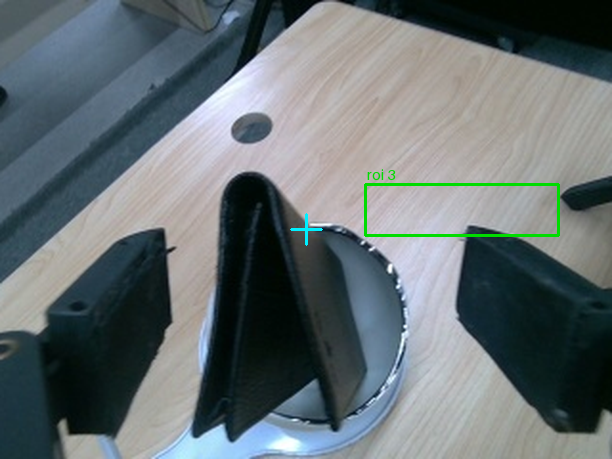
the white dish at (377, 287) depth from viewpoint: 30 centimeters
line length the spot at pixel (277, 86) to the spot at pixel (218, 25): 126 centimeters
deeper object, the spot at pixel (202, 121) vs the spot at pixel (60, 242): The spot at pixel (202, 121)
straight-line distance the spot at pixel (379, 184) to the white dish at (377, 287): 15 centimeters
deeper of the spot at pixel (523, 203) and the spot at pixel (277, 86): The spot at pixel (277, 86)
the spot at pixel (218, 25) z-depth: 157 centimeters
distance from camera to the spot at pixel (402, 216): 40 centimeters
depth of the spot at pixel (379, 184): 42 centimeters
